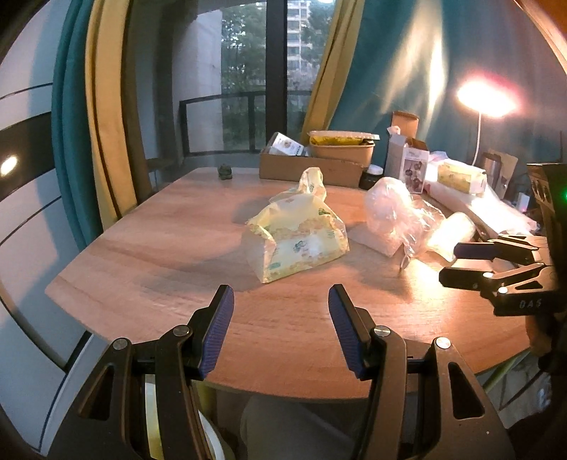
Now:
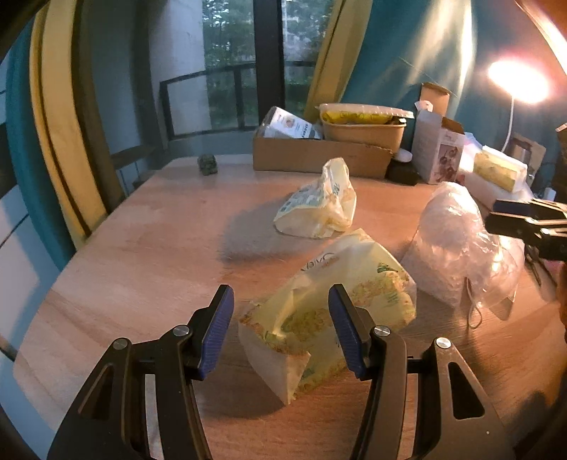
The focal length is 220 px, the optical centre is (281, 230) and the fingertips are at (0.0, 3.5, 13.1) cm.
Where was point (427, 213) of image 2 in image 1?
[369, 197]
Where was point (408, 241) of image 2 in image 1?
[361, 221]
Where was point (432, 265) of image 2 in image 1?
[374, 232]
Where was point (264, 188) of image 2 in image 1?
[267, 190]
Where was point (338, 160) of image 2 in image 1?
[315, 168]
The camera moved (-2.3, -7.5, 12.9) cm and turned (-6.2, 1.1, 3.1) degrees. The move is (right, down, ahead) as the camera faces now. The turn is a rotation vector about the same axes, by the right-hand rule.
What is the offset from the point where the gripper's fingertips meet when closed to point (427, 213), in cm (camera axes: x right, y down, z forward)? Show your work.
In image 1: (369, 197)
Lens distortion: too large to triangulate
Estimated depth: about 17.9 cm
Right of the camera: about 14.3 cm
Down from the camera: about -1.7 cm
Offset = (right, down, depth) - fingertips = (14.3, -1.7, 17.9) - (0.0, 3.5, 13.1) = (14.3, -5.2, 4.8) cm
Between the fingers? no
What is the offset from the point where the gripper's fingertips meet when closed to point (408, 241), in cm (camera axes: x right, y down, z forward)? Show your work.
In image 1: (361, 221)
Lens distortion: too large to triangulate
Estimated depth: about 24.0 cm
Right of the camera: about 15.8 cm
Down from the camera: about 1.3 cm
Offset = (right, down, depth) - fingertips = (15.8, 1.3, 24.0) - (0.0, 3.5, 13.1) = (15.8, -2.2, 10.9) cm
Between the fingers? no
